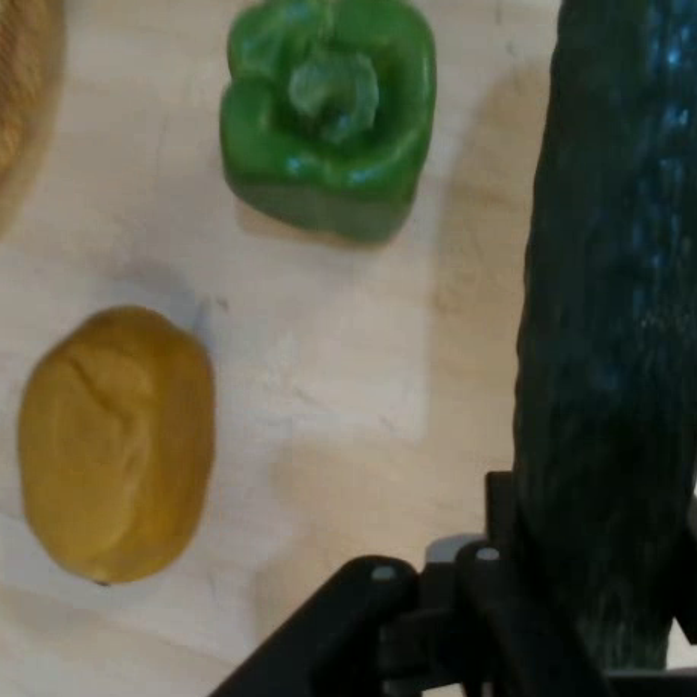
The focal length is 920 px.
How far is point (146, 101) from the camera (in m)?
0.362
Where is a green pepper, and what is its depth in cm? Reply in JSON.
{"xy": [330, 114], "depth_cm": 27.9}
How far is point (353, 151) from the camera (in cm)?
27.9
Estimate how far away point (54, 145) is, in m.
0.363
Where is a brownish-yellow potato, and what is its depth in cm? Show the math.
Pixel: (117, 442)
Edge pixels: (116, 306), (116, 583)
Apparent size = 583 - 306 = 277 px
Actual size ≈ 9.2 cm
Depth = focal length * actual size / apparent size = 920 * 9.2 / 277 = 30.6 cm
